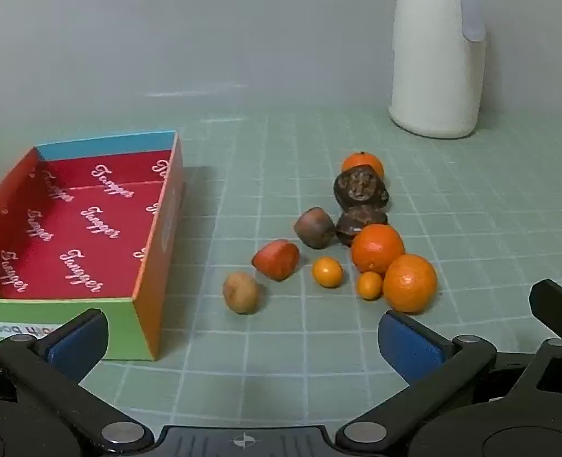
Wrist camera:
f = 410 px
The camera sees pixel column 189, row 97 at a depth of 60.6 centimeters.
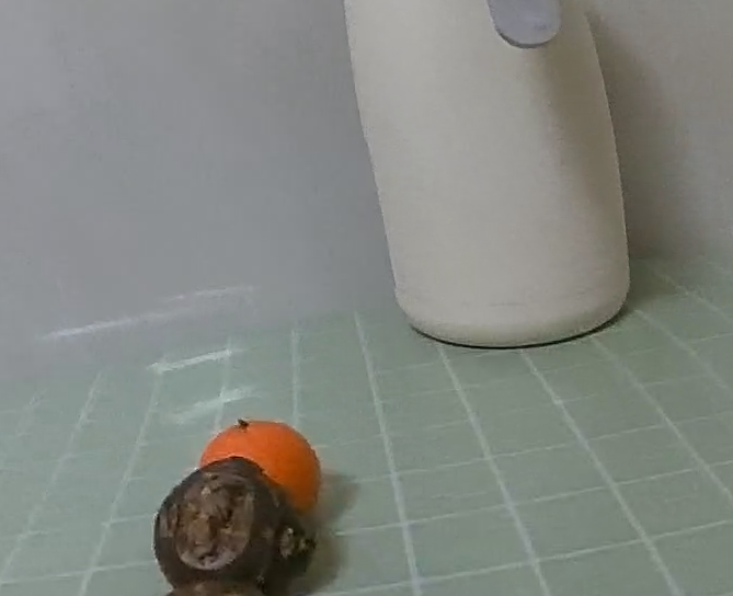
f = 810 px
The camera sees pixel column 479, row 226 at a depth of 37.0 centimeters.
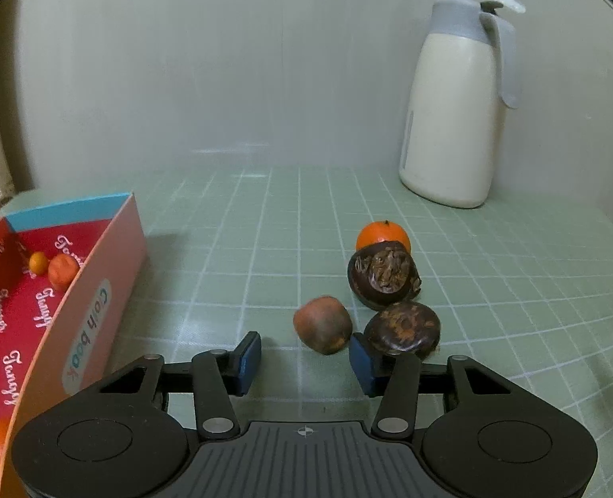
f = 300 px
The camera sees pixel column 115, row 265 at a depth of 16.3 centimeters.
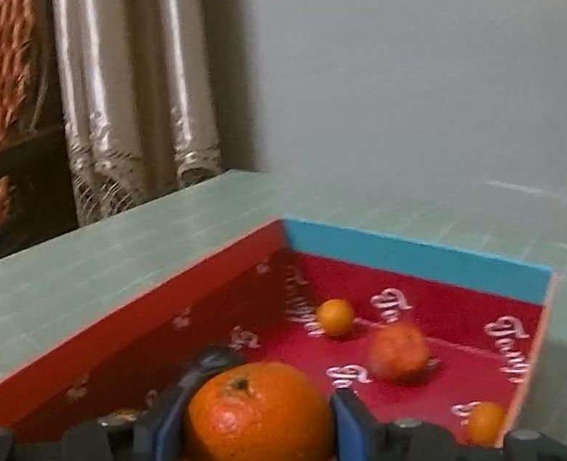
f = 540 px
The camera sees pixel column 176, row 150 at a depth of 69.2 centimeters.
